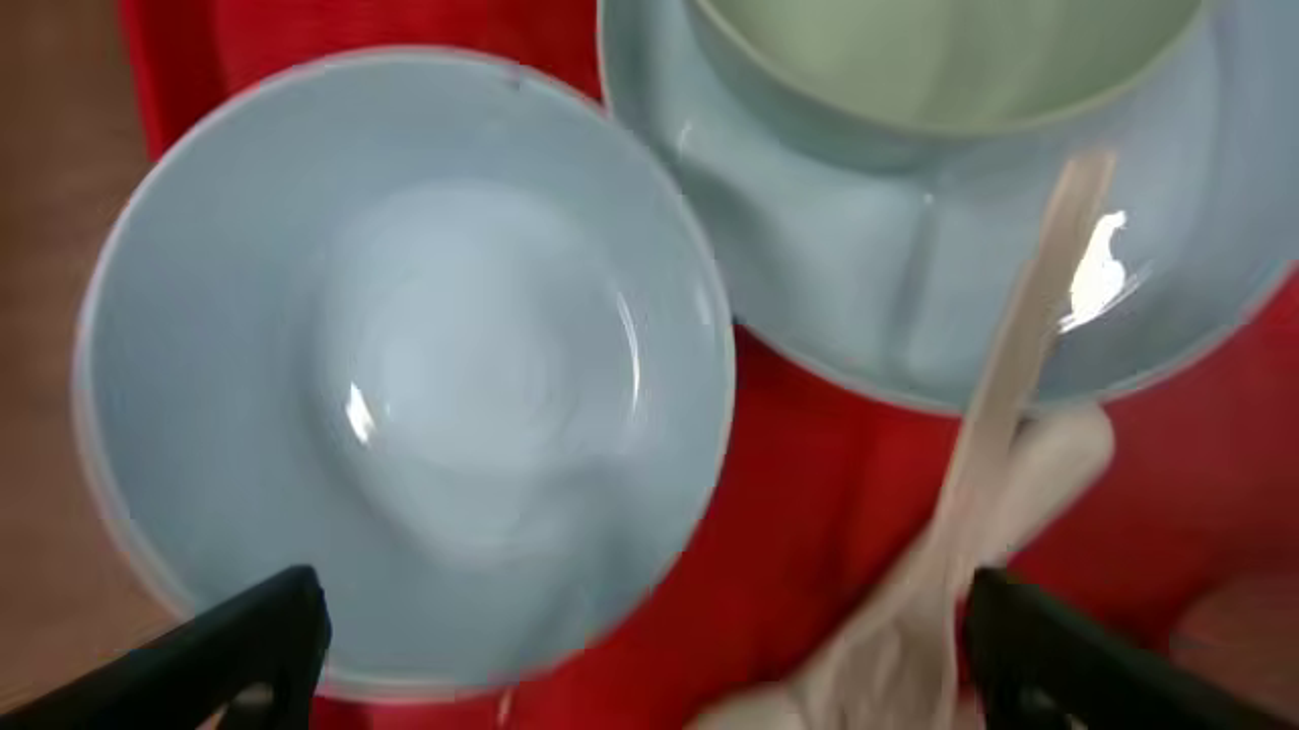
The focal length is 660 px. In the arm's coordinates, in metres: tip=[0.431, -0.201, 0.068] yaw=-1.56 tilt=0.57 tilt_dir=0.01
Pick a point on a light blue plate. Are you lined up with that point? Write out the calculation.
Light blue plate: pixel (812, 266)
Spot straight below the gripper: (645, 571)
Offset right in the picture ≈ 0.042 m
Offset up in the picture ≈ 0.068 m
Picture right, in the arm's axes = (cos(yaw), sin(yaw)) = (cos(-1.56), sin(-1.56)) = (0.011, -1.000)
Picture up, in the arm's axes = (-sin(yaw), cos(yaw)) = (1.000, 0.011)
Move = offset right * picture right + offset up * picture up = 0.042 * (0.011, -1.000) + 0.068 * (1.000, 0.011) = (0.068, -0.041) m
Target = tip + move = (0.431, -0.201) + (0.068, -0.041) = (0.499, -0.242) m
Length of the move = sqrt(0.068^2 + (-0.041)^2) = 0.079 m
Lined up (within 0.02 m)? 0.079 >= 0.02, so no
